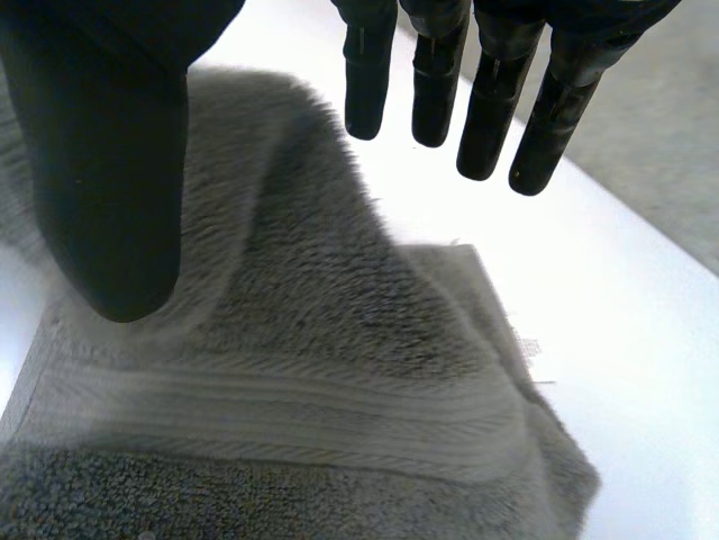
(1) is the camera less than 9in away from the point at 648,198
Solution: No.
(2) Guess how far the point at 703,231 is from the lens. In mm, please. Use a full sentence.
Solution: The point at 703,231 lies at roughly 527mm from the camera.
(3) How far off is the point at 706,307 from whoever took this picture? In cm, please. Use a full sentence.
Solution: The point at 706,307 is at a depth of 48.7cm.
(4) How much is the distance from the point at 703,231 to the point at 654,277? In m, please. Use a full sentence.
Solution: Measured point to point, the point at 703,231 and the point at 654,277 are 0.106m apart.
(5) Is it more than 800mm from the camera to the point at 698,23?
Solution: No.
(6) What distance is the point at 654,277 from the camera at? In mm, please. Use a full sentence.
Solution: The camera is separated from the point at 654,277 by 492mm.
